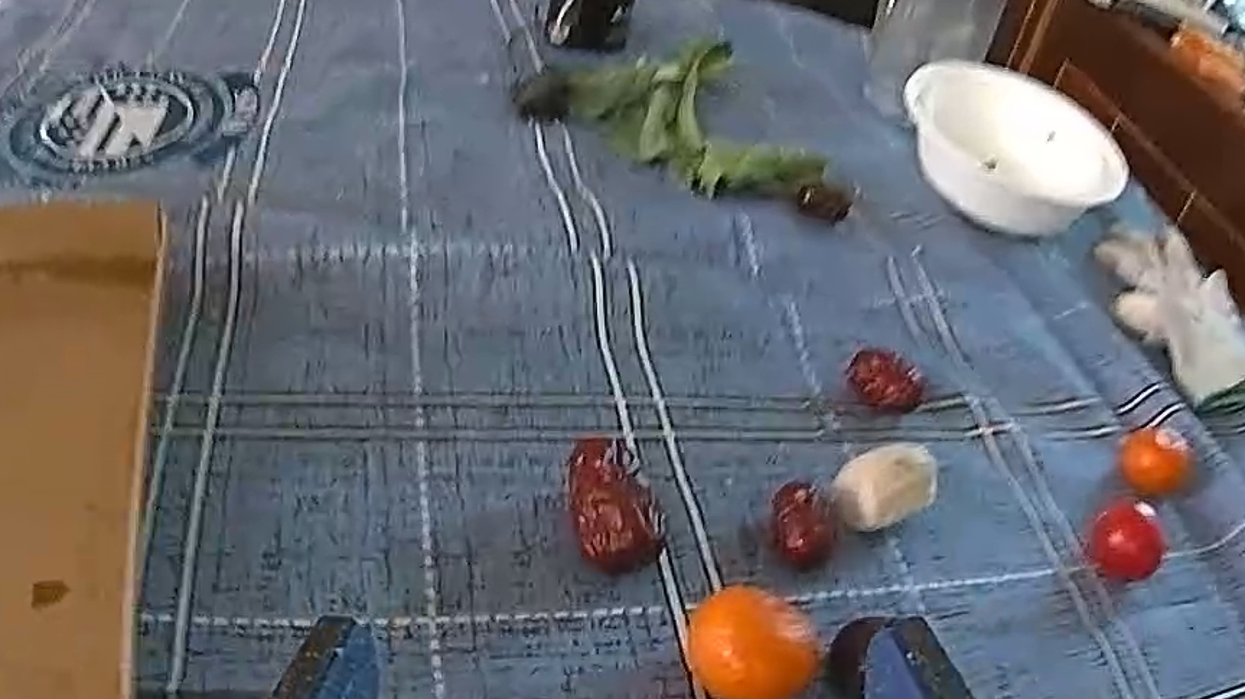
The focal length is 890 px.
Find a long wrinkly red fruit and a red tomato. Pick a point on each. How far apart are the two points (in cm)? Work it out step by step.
Long wrinkly red fruit: at (615, 505), depth ~ 25.0 cm
Red tomato: at (1127, 538), depth ~ 29.4 cm
Difference in the image plane ~ 19.4 cm
Depth difference = 29.4 - 25.0 = 4.4 cm
Straight-line distance = sqrt(difference in the image plane**2 + depth difference**2) = sqrt(19.4**2 + 4.4**2) = 19.9 cm
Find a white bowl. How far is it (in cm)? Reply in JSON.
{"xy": [1014, 144], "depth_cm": 54.1}
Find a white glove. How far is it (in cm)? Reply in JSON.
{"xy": [1185, 310], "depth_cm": 43.7}
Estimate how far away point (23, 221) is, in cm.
26.4
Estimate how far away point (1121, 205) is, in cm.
57.5
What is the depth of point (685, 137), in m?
0.48
